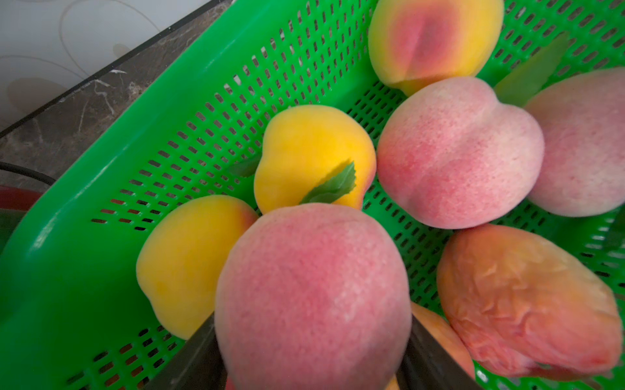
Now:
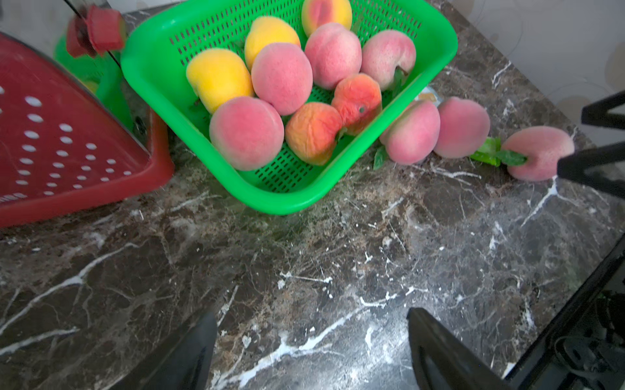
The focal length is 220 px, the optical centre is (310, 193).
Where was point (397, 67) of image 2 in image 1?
out of view
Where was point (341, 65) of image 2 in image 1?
[483, 213]
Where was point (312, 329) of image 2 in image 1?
out of view
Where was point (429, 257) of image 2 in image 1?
out of view
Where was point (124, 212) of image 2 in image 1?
out of view
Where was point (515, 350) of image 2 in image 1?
out of view
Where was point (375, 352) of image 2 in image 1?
out of view
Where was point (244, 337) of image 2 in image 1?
out of view
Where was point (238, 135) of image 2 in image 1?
out of view
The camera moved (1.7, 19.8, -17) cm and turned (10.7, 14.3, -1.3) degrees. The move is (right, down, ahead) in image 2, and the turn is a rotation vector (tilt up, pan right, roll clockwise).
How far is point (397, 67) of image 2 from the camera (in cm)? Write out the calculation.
Same point in image 1: out of view, so can't triangulate
Depth ≈ 32.5 cm
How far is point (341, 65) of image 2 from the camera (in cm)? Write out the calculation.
Same point in image 1: (483, 213)
Lens distortion: small, but non-square pixels can throw off triangulation
Depth ≈ 29.8 cm
